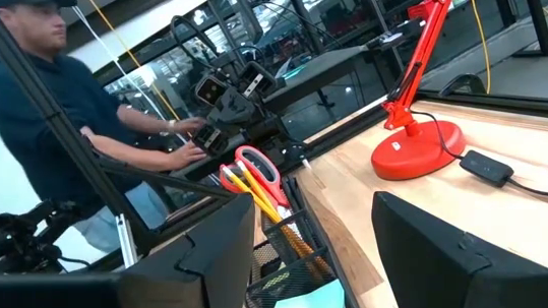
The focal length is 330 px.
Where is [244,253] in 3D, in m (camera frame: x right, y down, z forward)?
(-0.008, 0.026, 0.088)

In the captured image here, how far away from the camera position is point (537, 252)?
281mm

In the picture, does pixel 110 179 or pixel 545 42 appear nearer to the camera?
pixel 110 179

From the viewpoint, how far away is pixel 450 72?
11.440ft

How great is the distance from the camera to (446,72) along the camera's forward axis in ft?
11.59

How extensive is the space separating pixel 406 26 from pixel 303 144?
1.94m

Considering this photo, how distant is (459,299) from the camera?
0.06 meters

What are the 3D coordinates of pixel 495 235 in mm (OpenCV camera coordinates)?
(221, 81, 320)

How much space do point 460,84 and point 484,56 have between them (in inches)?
138.08

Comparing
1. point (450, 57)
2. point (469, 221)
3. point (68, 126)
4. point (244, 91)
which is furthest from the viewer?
point (450, 57)

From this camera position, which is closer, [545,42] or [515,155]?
[515,155]

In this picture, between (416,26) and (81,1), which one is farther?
(81,1)

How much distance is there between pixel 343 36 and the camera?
3656mm

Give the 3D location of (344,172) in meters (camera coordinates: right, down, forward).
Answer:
(0.136, 0.035, 0.632)

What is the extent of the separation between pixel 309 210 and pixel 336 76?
2.536ft

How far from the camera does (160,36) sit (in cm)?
352.0

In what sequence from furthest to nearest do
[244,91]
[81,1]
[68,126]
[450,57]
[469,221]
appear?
1. [450,57]
2. [81,1]
3. [68,126]
4. [244,91]
5. [469,221]

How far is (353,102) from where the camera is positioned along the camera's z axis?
334.2cm

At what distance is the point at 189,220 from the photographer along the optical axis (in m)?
0.79

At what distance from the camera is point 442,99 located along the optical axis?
2.245ft

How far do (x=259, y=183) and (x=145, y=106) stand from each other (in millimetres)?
3591

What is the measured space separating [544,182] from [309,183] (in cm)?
39.1

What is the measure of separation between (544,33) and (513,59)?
1.306ft
